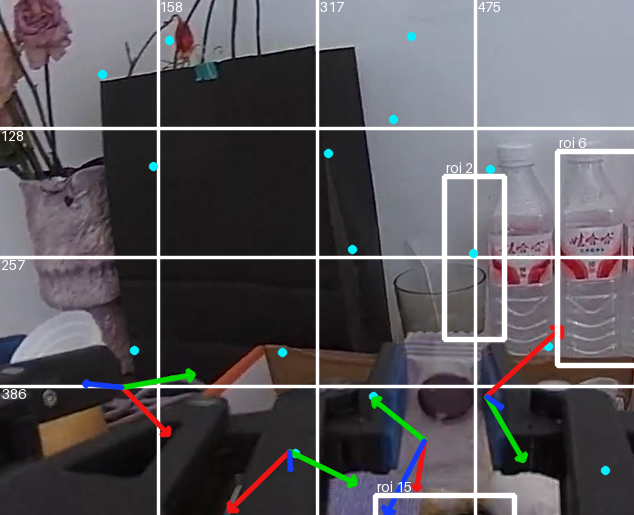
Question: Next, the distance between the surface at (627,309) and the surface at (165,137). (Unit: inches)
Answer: around 17.9 in

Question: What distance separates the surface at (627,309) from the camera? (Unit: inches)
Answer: around 19.5 in

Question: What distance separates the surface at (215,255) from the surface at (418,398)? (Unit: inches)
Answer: around 17.9 in

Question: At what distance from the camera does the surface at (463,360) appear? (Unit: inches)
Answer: around 4.9 in

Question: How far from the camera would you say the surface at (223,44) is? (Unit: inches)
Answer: around 23.9 in

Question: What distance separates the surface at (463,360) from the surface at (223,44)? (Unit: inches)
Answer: around 21.9 in

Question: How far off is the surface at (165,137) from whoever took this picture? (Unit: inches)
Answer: around 21.9 in

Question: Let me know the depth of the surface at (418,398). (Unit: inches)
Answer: around 4.8 in

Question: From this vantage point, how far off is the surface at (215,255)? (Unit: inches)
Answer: around 22.1 in

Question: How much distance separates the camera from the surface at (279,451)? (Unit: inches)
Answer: around 3.1 in

